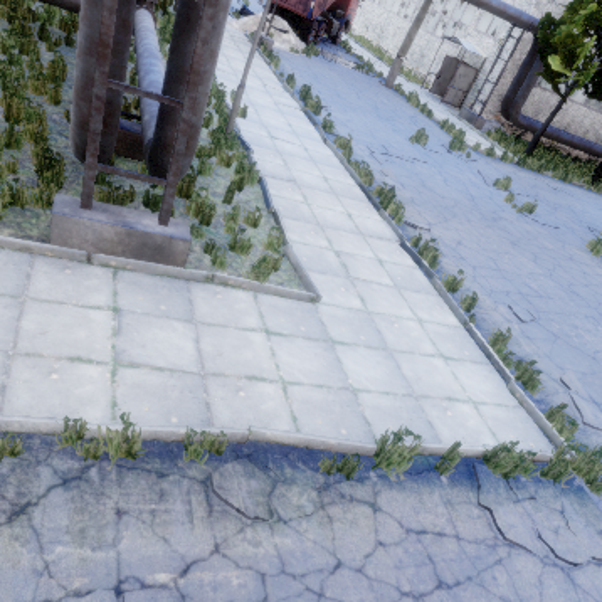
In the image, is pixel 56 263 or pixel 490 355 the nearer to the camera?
pixel 56 263

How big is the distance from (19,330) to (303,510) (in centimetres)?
358

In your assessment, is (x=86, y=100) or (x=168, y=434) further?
(x=86, y=100)

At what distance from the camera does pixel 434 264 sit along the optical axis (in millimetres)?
11503

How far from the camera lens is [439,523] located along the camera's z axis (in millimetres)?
5505

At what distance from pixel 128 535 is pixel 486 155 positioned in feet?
80.4

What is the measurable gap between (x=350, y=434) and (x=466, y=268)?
23.7 feet

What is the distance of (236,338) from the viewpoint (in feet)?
23.0

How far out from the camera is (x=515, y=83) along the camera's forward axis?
31211 mm

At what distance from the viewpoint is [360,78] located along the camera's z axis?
30.8 metres

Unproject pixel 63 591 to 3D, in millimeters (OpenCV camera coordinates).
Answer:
(-1738, 2119, 3643)

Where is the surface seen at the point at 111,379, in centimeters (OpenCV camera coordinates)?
(-201, 85, 562)

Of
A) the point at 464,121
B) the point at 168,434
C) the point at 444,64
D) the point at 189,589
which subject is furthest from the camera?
the point at 444,64

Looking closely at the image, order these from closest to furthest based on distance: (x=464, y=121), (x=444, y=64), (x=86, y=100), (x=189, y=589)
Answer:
1. (x=189, y=589)
2. (x=86, y=100)
3. (x=464, y=121)
4. (x=444, y=64)

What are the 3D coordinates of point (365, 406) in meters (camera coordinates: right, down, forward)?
(0.83, 1.37, 6.78)

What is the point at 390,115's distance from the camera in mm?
24881

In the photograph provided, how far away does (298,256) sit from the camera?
975 cm

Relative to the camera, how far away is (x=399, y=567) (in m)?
4.85

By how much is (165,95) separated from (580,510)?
7.38 meters

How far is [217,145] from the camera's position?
1274 cm

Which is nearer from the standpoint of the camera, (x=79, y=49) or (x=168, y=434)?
(x=168, y=434)

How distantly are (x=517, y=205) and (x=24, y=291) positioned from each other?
16.4 m

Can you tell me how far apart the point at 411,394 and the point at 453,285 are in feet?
12.5
